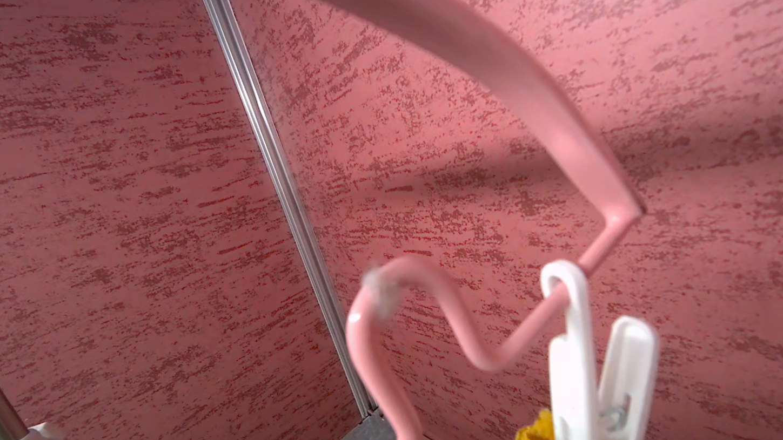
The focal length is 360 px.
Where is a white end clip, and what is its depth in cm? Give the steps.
Location: (599, 413)
Edge pixels: (550, 397), (653, 388)
Span in the image = sqrt((653 - 550)^2 + (397 - 388)^2) = 103 px
Physical span: about 2.6 cm
Distance = focal length * physical span / span in the image = 360 * 2.6 / 103 = 9.1 cm
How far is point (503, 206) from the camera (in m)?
0.377
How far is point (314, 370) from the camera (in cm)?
83.2
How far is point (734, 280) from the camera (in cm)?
25.7
